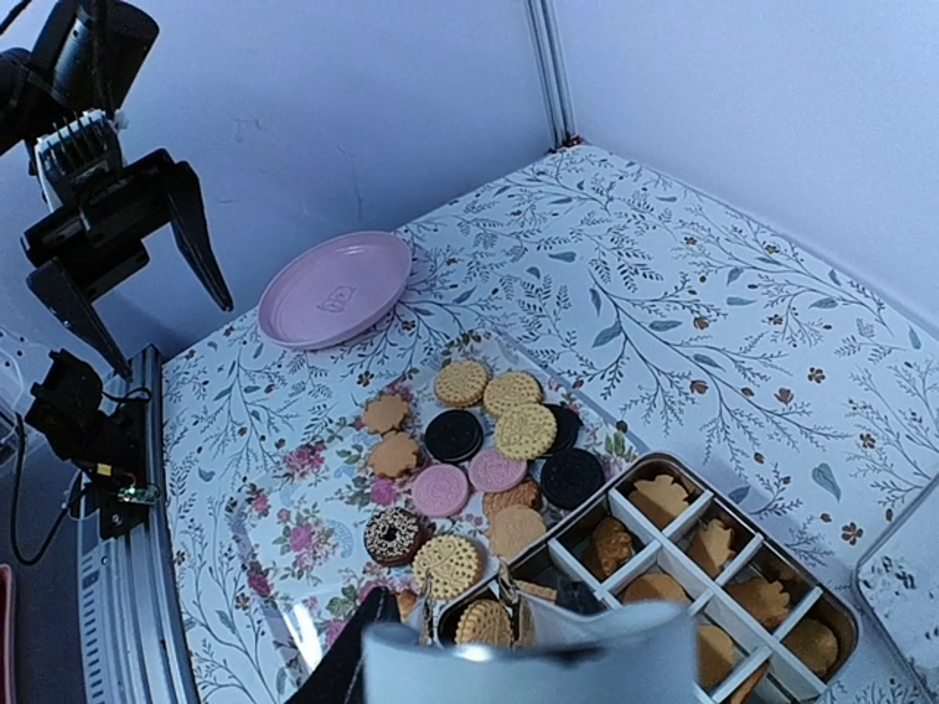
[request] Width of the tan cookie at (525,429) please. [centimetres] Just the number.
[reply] 4.7
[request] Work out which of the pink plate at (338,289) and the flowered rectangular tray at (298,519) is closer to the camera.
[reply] flowered rectangular tray
